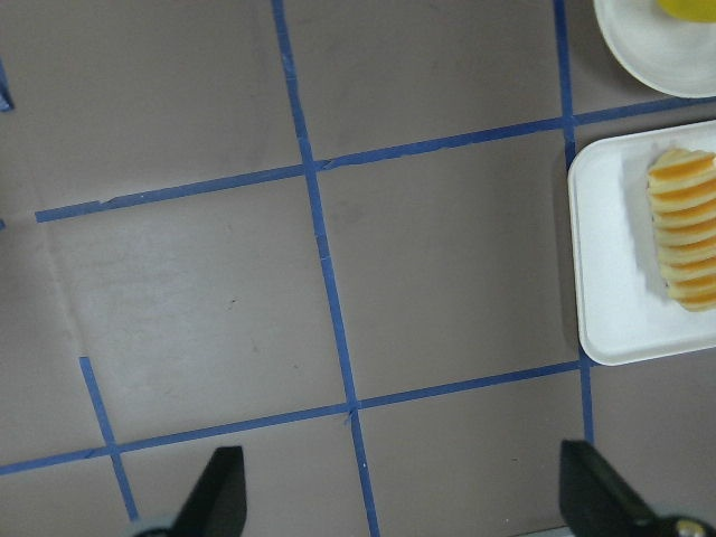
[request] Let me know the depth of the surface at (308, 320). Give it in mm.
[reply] 504
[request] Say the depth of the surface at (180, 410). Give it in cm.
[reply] 51.9
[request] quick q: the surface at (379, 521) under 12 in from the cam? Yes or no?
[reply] No
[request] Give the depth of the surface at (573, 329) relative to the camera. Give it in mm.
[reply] 519
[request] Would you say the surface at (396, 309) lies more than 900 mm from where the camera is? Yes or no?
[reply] No
